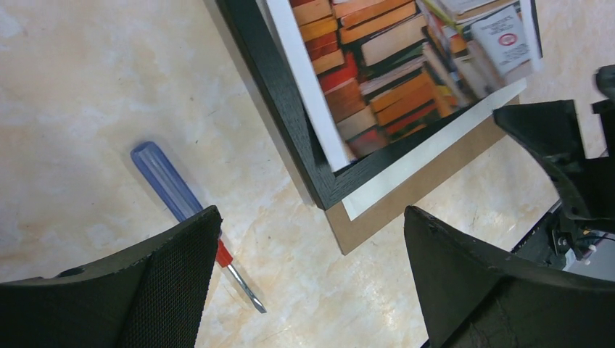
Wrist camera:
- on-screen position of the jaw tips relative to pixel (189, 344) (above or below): above
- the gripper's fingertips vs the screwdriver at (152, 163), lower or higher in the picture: lower
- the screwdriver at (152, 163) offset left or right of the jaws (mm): left: 102
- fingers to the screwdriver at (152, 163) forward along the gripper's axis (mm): 52
